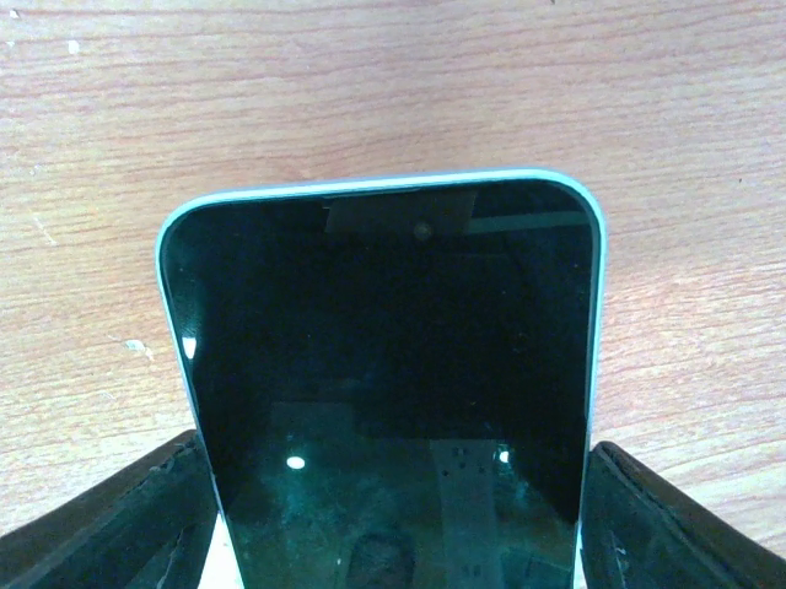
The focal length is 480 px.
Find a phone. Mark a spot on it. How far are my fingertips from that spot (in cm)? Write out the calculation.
Where the fingertips would meet: pixel (399, 455), depth ≈ 9.6 cm
Phone: pixel (386, 336), depth ≈ 7.7 cm
Forward = object depth − fingertip depth = 7.7 − 9.6 = -1.9 cm
Right of the fingertips ≈ -0.2 cm
Down from the fingertips ≈ -2.5 cm
Total distance = √(forward² + right² + down²) = √((-1.9)² + (-0.2)² + (-2.5)²) = 3.1 cm
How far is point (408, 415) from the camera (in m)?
0.08
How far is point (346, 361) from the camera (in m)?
0.08
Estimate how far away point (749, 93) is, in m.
0.14
